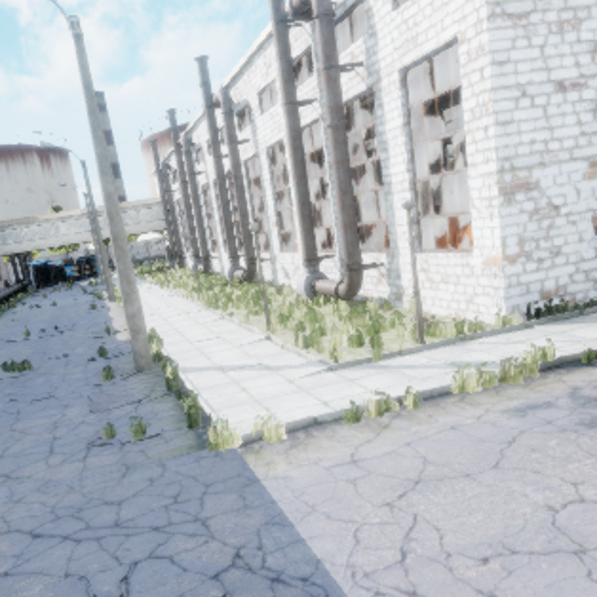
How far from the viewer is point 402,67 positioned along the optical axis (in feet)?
59.7

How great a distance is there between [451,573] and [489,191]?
37.5 ft

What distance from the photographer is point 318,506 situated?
7167 millimetres

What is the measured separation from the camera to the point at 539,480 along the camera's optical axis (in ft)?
23.7

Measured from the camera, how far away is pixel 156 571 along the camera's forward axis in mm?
6078

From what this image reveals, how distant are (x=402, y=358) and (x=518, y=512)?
24.0ft

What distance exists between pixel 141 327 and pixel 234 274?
2074cm

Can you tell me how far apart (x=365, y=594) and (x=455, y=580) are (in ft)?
2.68

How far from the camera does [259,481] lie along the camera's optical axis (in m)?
8.08

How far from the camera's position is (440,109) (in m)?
49.4

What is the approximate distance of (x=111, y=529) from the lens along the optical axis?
7.17m

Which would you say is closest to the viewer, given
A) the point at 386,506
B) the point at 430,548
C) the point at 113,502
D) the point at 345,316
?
the point at 430,548

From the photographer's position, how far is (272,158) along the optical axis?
31890mm

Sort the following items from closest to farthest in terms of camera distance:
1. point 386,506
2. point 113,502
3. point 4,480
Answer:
point 386,506 → point 113,502 → point 4,480

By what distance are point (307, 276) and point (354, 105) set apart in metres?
6.39

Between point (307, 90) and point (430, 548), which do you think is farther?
point (307, 90)

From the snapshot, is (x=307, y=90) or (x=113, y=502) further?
(x=307, y=90)

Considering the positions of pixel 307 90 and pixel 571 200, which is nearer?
pixel 571 200

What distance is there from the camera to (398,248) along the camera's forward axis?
20.0 metres

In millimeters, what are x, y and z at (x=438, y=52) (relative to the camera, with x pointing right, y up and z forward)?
(3434, 6124, 16762)

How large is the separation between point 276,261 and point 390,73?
49.4 feet

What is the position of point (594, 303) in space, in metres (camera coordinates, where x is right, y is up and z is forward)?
(7.23, -0.24, 15.97)

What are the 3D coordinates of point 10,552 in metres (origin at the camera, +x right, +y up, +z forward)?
(-3.55, -3.12, 6.86)
